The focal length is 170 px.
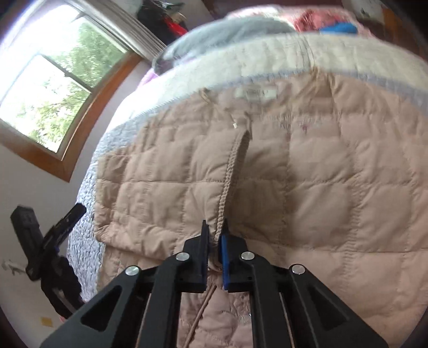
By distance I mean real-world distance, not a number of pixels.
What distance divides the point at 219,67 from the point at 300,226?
331 millimetres

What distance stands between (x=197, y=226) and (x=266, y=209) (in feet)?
0.205

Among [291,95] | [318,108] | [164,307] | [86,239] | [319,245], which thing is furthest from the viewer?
[86,239]

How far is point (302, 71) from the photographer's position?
172 millimetres

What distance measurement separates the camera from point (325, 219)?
106mm

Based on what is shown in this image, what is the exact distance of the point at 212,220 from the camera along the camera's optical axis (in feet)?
0.379

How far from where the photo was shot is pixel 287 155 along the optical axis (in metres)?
0.145

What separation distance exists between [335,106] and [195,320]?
0.266 m

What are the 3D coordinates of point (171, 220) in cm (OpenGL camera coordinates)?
(-4.3, -4.1, -15.9)

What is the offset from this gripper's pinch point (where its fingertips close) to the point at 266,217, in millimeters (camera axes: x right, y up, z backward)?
(45, 5, -6)

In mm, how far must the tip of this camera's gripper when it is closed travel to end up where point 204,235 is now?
29

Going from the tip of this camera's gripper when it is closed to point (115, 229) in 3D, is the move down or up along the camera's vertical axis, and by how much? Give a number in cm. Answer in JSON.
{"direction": "down", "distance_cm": 3.9}

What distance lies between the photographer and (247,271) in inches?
2.75

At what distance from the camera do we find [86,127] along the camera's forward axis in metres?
1.010

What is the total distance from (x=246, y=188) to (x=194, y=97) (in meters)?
0.209

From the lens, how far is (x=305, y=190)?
0.411 feet

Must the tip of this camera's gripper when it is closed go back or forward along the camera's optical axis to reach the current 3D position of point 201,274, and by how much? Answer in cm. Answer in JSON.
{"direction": "back", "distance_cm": 6.2}

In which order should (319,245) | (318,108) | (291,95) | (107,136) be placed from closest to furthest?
(319,245)
(318,108)
(291,95)
(107,136)

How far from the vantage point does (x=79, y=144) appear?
0.981m

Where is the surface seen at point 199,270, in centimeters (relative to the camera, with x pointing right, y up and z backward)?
(-0.7, -4.3, -7.0)

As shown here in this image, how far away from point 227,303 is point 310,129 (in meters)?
0.180

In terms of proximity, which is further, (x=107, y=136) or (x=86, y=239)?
(x=107, y=136)

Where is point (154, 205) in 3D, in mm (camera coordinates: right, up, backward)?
(-68, -27, -176)

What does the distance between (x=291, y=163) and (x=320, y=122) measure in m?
0.057

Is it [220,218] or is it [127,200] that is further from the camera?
[127,200]

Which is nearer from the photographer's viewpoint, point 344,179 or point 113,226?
point 344,179

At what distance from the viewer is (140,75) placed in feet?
4.261
